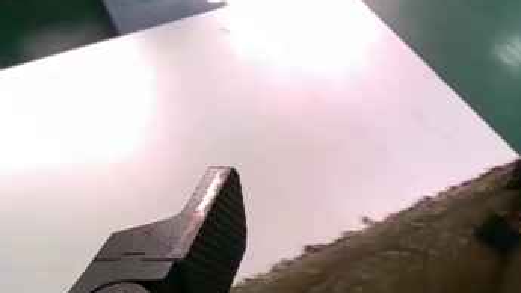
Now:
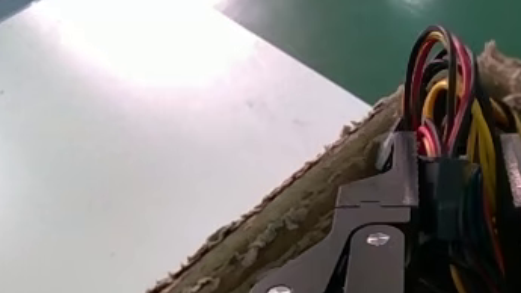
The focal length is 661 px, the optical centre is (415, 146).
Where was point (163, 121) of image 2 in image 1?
[350, 107]
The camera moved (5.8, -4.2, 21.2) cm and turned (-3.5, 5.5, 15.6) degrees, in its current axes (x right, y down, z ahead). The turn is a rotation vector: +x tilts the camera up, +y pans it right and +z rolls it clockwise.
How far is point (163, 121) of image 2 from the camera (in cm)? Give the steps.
Match in image 1: (350, 107)
Lens distortion: small
Without the rotation = (350, 107) rotated by (3.5, -5.5, -15.6) degrees = (272, 94)
Parallax in x = 272 - 163 = 109 px
Pixels from centre = 272 - 415 = -143 px
Depth = (focal length * move right - pixels from centre * move ahead) / parallax = (661 * 5.8 - (-143) * 21.2) / 109 = (3833.8 - (-3031.6)) / 109 = 6865.4 / 109 = 63.0 cm
